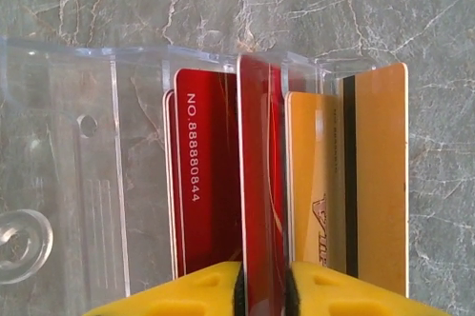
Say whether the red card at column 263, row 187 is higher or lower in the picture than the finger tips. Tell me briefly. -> In the picture, the red card at column 263, row 187 appears higher than the finger tips.
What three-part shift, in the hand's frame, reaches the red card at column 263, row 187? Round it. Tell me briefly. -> Shift 0 centimeters to the left, 2 centimeters up and 1 centimeter forward.
